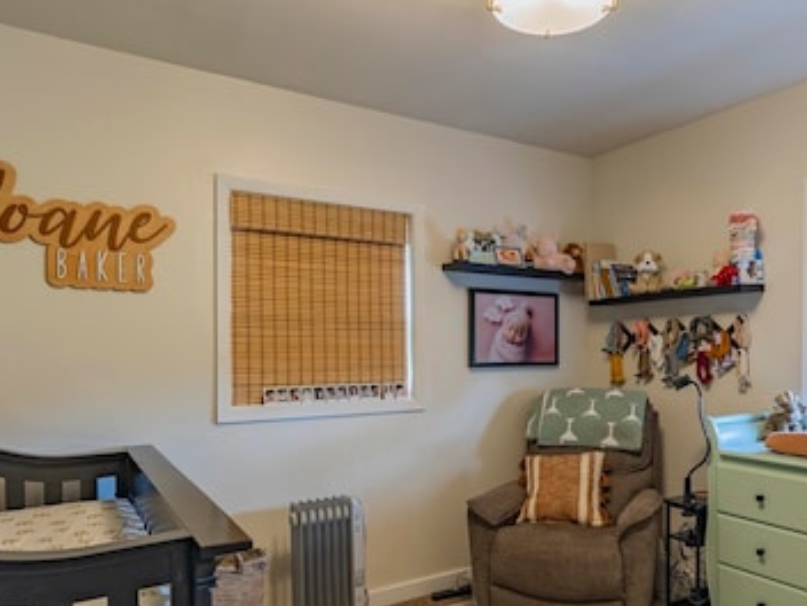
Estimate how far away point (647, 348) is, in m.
3.639
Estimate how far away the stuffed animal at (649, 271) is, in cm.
349.4
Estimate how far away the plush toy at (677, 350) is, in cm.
347.8
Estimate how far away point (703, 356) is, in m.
3.316
